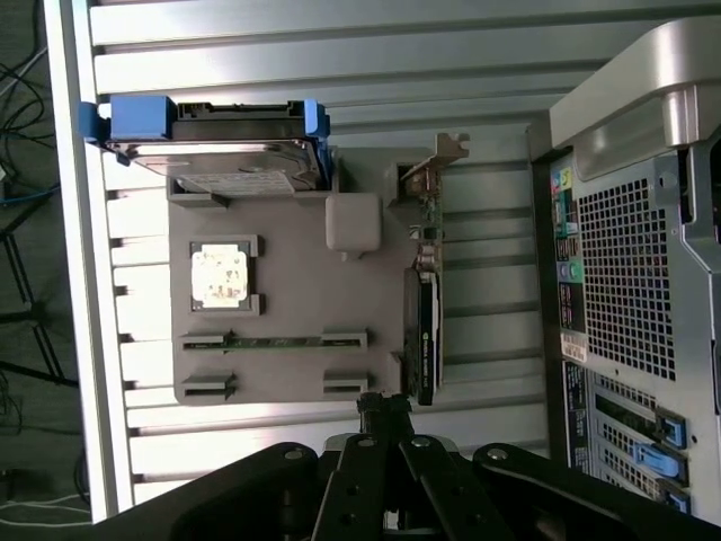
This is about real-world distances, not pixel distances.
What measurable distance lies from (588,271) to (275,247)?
23.7 cm

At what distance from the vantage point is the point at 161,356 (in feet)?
1.22

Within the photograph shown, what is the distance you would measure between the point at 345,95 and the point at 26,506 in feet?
4.98

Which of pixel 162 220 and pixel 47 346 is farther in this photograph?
pixel 47 346

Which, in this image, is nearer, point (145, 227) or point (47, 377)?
point (145, 227)

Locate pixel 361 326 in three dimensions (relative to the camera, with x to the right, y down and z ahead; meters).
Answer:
(0.001, 0.041, 0.367)

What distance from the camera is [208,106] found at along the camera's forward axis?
215mm

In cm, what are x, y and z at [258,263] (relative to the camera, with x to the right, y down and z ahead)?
(-8.3, -1.1, 36.4)

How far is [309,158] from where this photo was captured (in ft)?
0.80

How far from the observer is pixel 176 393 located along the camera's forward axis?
35.1 cm

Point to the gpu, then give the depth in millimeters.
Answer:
(423, 327), 291 millimeters

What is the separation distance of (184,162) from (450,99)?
0.23 metres

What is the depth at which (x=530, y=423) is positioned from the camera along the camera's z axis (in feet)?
1.23

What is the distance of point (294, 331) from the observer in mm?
365

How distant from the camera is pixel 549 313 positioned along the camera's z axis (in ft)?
1.17

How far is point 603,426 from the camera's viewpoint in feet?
1.12

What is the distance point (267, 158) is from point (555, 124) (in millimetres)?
207

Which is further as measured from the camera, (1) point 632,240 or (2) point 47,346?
(2) point 47,346
